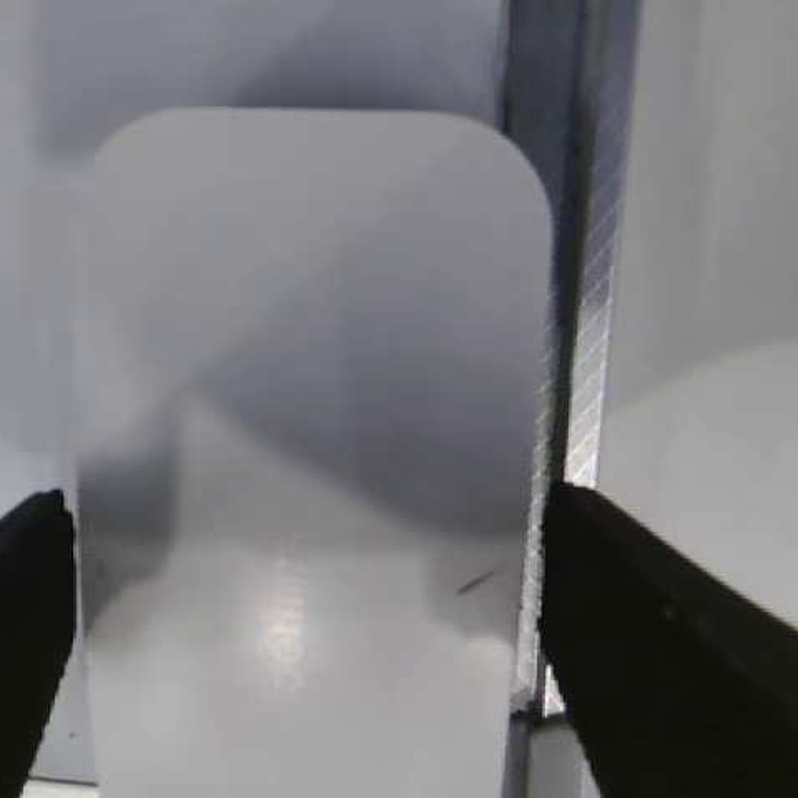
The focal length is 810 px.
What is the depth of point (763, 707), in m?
0.068
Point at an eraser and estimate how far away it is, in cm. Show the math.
Location: (318, 381)
Opposite edges: (80, 451), (537, 459)
Size in pixels = sqrt((537 - 80)**2 + (459 - 451)**2) = 457 px
Physical size ~ 6.1 cm
Distance from the camera = focal length * physical size / size in pixels = 810 * 6.1 / 457 = 10.8 cm
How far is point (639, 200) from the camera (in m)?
0.131
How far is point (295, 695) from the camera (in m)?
0.117
